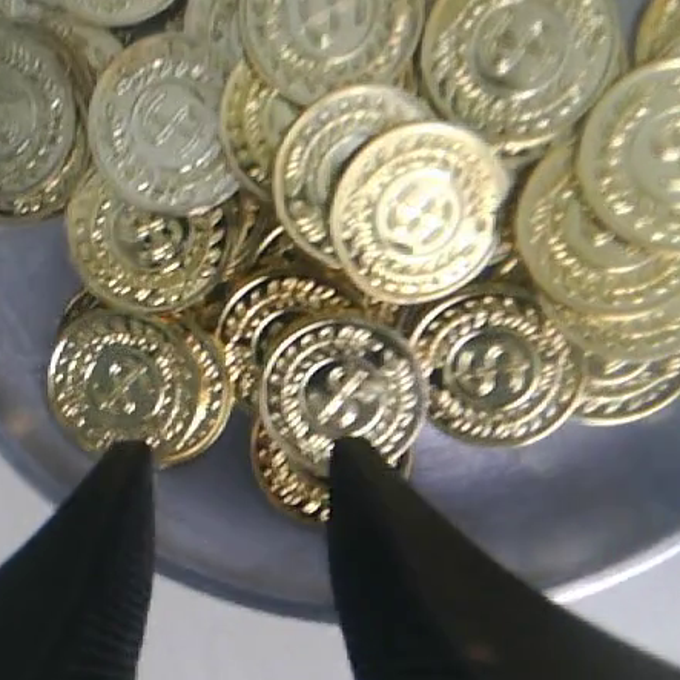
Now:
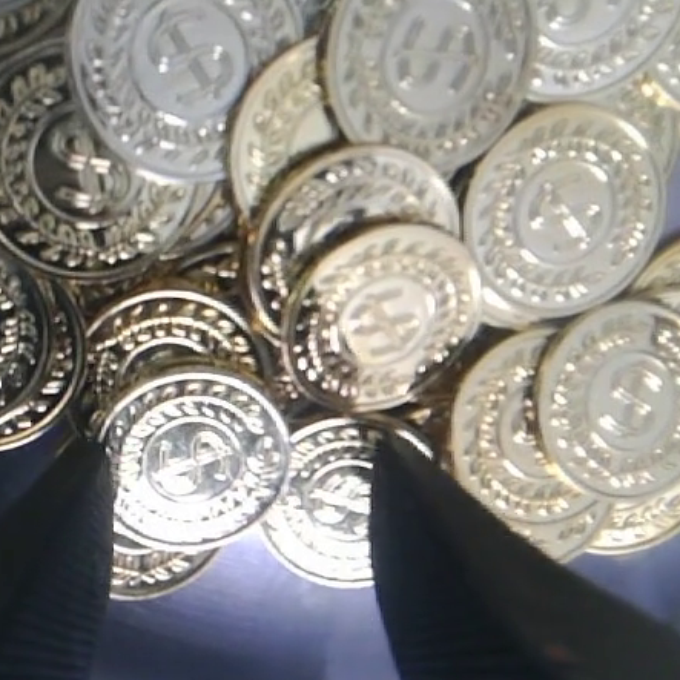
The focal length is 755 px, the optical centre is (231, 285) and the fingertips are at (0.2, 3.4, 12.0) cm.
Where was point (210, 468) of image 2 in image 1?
[358, 394]
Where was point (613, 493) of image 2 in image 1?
out of view
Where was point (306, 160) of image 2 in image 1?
[283, 138]
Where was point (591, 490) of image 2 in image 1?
out of view
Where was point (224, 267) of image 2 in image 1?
[283, 244]
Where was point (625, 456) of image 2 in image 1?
out of view
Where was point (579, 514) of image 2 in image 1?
out of view
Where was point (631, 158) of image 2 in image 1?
out of view
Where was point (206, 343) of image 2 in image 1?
[300, 303]
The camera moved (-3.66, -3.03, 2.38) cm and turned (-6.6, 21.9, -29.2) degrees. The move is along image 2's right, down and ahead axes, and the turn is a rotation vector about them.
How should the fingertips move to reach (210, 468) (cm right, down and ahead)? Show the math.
Same point in image 1: (358, 394)
Lens distortion: small
With the camera's turn undone = (358, 394) rotated by (6.6, -21.9, 29.2) degrees = (30, 285)
Shift in y = 285 - 468 = -183 px
Pixels from centre = 285 - 285 = 0 px
Depth = (focal length × move down - pixels from centre × move ahead) / shift = (755 × (-3.03) - 0 × 2.38) / (-183) = (-2287.65 - 0) / (-183) = -2287.65 / (-183) = 12.5 cm
Right of the camera = (x - centre x) × depth / focal length = (210 - 231) × 12.5 / 755 = -0.3 cm
Down from the camera = (y - centre y) × depth / focal length = (468 - 285) × 12.5 / 755 = 3.0 cm
Offset = (right, down, depth) - fingertips = (-0.3, 3.0, 12.5) - (0.2, 3.4, 12.0) = (-0.5, -0.4, 0.5) cm
Between the fingers? maybe
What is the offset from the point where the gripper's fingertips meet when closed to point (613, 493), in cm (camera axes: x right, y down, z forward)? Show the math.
Same point in image 1: out of view, so can't triangulate
Depth by eye ≈ 13.2 cm
Right of the camera = (x - centre x) × depth / focal length = (613 - 231) × 13.2 / 755 = 6.7 cm
Down from the camera = (y - centre y) × depth / focal length = (493 - 285) × 13.2 / 755 = 3.6 cm
Offset = (right, down, depth) - fingertips = (6.7, 3.6, 13.2) - (0.2, 3.4, 12.0) = (6.5, 0.2, 1.2) cm
Between the fingers? no
